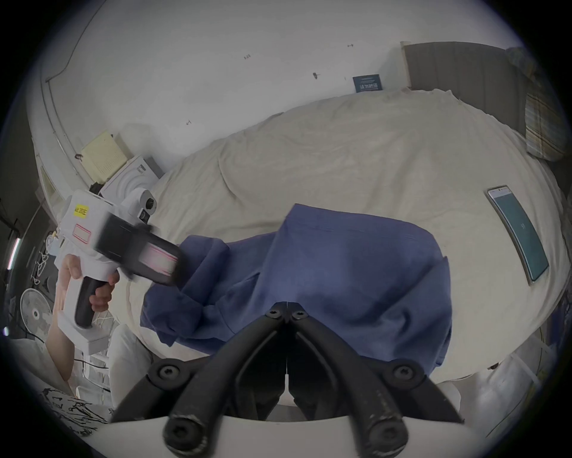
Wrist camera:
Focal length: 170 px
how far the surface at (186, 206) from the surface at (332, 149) 41.3 centimetres
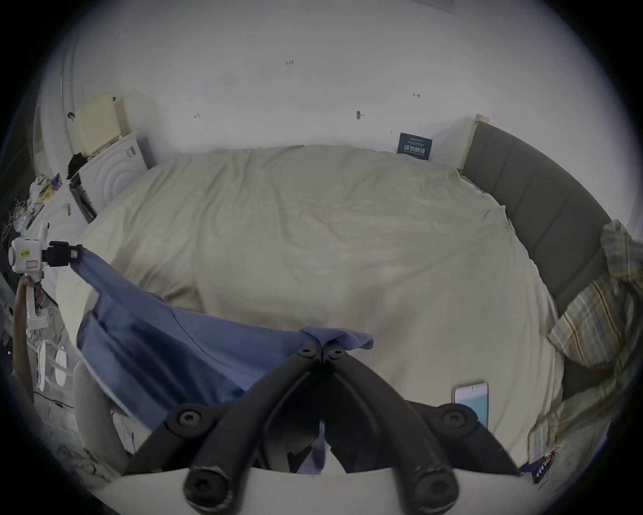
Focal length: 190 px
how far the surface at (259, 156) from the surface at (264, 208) 45.7 centimetres
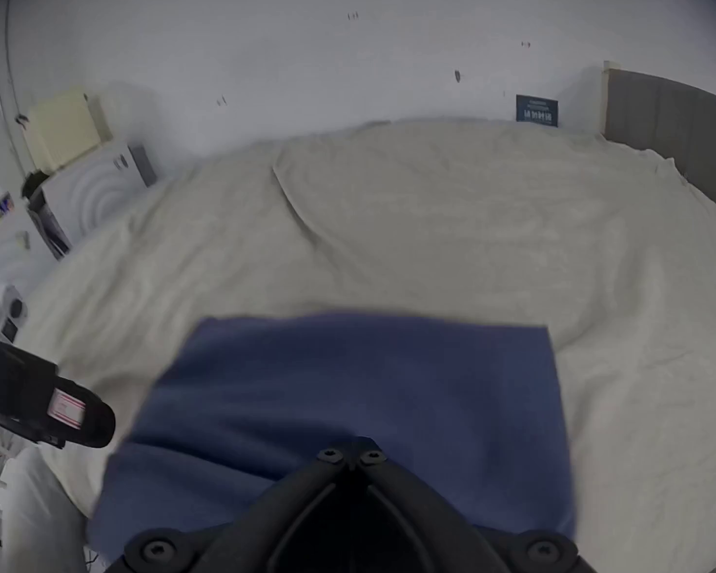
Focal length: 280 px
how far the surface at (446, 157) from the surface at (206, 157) 120.7 centimetres
